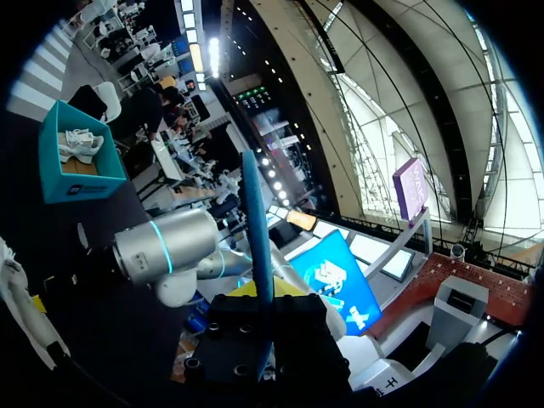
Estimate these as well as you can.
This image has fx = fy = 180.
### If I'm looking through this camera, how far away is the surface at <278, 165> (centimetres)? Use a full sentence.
Along the camera's viewing axis, the surface at <278, 165> is 618 cm out.

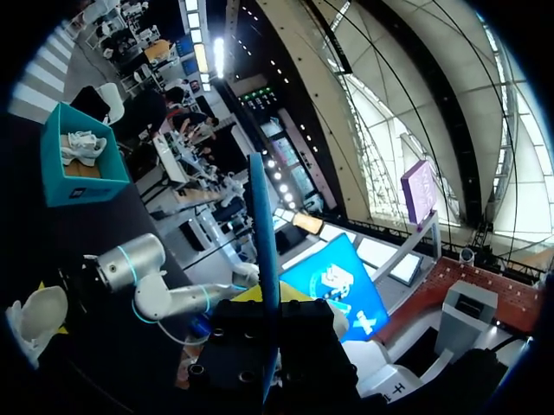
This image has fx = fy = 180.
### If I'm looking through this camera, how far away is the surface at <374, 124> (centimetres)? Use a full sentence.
Along the camera's viewing axis, the surface at <374, 124> is 440 cm out.

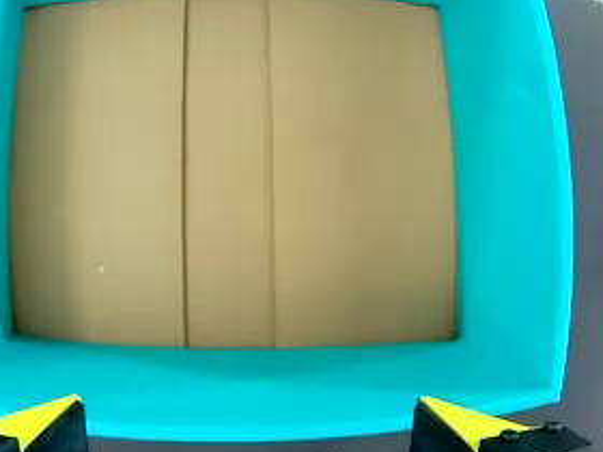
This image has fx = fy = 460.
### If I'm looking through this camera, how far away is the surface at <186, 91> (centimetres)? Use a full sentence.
Along the camera's viewing axis, the surface at <186, 91> is 32 cm out.

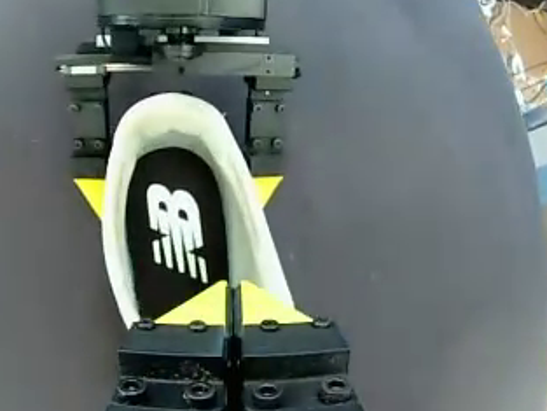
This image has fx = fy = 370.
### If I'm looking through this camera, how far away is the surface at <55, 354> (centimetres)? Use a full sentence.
Along the camera's viewing axis, the surface at <55, 354> is 21 cm out.

